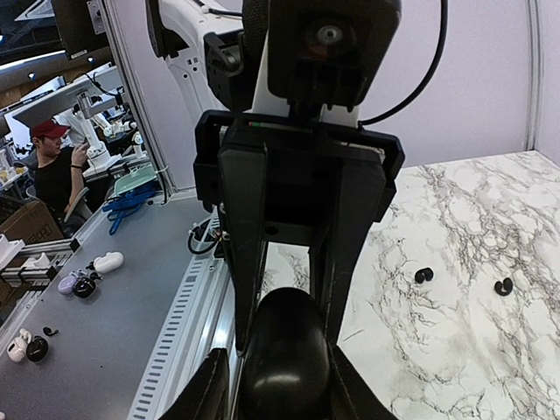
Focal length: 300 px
<question>What's the distance from my viewpoint to the point at (368,136)? Tell me briefly.</question>
<answer>Roughly 138 millimeters from the viewpoint.</answer>
<question>How far back from the lens is the point at (410,143)? Tell me briefly.</question>
<answer>Looks like 677 millimeters.</answer>
<question>Camera distance of the point at (15,234)? Tell me briefly.</question>
<answer>1786 millimeters from the camera.</answer>
<question>Say which is nearer to the lens: the point at (173,258) or the point at (472,153). Tell me briefly.</question>
<answer>The point at (173,258), I think.</answer>
<question>The point at (350,404) — depth? Tell me briefly.</question>
<answer>Estimated at 61 millimeters.</answer>
<question>Depth of the point at (396,347) from the viewer? Answer in a sentence.</question>
<answer>That's 295 millimeters.</answer>
<question>How far would I have to move to get from the point at (396,347) to the point at (368,136) in a straight line? Tell me briefly.</question>
<answer>Around 264 millimeters, point to point.</answer>
